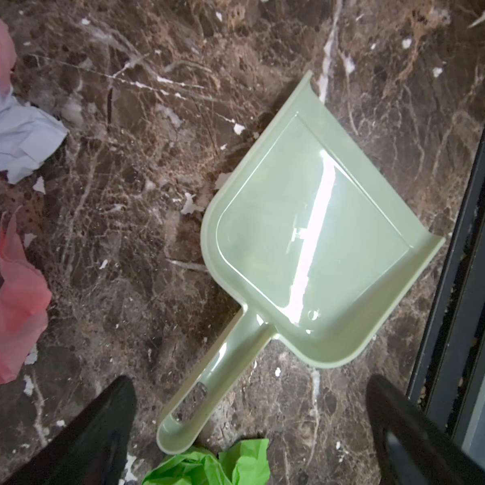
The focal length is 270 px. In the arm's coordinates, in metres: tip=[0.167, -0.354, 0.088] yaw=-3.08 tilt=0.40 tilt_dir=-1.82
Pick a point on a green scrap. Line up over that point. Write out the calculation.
Green scrap: pixel (241, 467)
Where the gripper would land: (231, 319)
Error right in the image ≈ 0.006 m
Error up in the image ≈ -0.092 m
Image right, in the arm's axes = (cos(yaw), sin(yaw)) = (cos(-3.08), sin(-3.08)) = (-0.998, -0.062)
Image up, in the arm's axes = (-sin(yaw), cos(yaw)) = (0.062, -0.998)
Move = error right * image right + error up * image up = 0.006 * (-0.998, -0.062) + (-0.092) * (0.062, -0.998) = (-0.012, 0.091) m
Target = tip + move = (0.167, -0.354) + (-0.012, 0.091) = (0.155, -0.263) m
Length of the move = sqrt((-0.012)^2 + 0.091^2) = 0.092 m
Lined up already (within 0.02 m)? 0.092 >= 0.02, so no
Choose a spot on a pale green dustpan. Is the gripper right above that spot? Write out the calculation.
Pale green dustpan: pixel (319, 248)
Where the gripper would land: (231, 319)
Error right in the image ≈ 0.057 m
Error up in the image ≈ 0.036 m
Image right, in the arm's axes = (cos(yaw), sin(yaw)) = (cos(-3.08), sin(-3.08)) = (-0.998, -0.062)
Image up, in the arm's axes = (-sin(yaw), cos(yaw)) = (0.062, -0.998)
Move = error right * image right + error up * image up = 0.057 * (-0.998, -0.062) + 0.036 * (0.062, -0.998) = (-0.055, -0.039) m
Target = tip + move = (0.167, -0.354) + (-0.055, -0.039) = (0.112, -0.393) m
Length of the move = sqrt((-0.055)^2 + (-0.039)^2) = 0.067 m
Lined up (within 0.02 m)? 0.067 >= 0.02, so no
